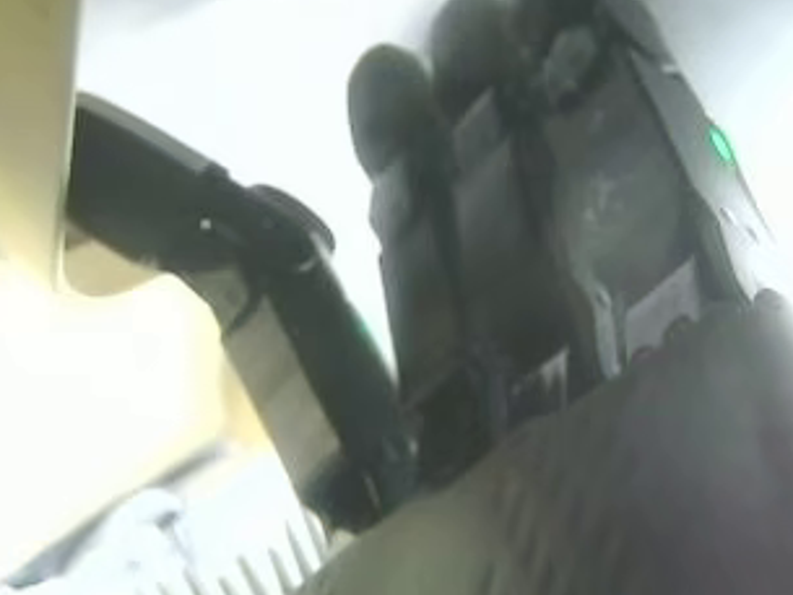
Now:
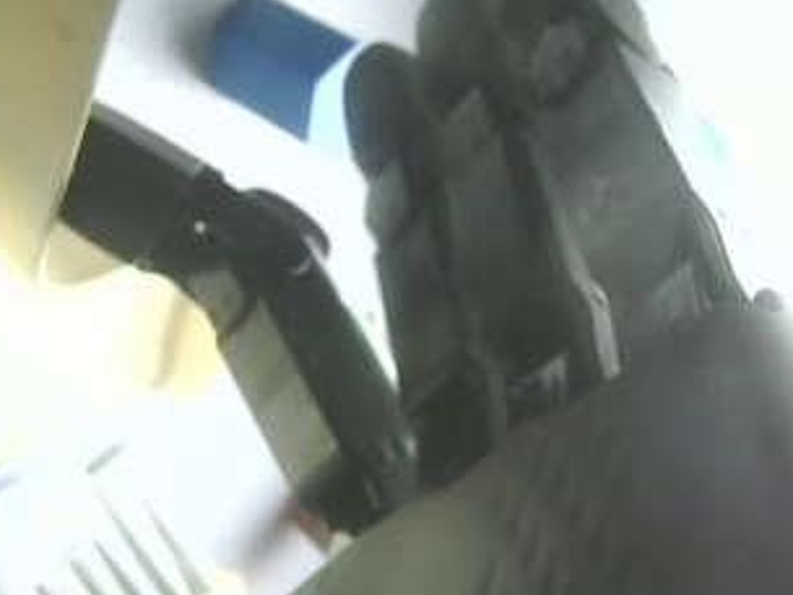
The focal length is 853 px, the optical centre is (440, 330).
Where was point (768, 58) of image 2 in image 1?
out of view
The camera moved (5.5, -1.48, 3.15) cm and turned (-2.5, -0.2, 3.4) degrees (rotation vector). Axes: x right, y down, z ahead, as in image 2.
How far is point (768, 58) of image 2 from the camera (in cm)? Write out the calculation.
In image 1: out of view, so can't triangulate
Depth by eye ≈ 28.8 cm
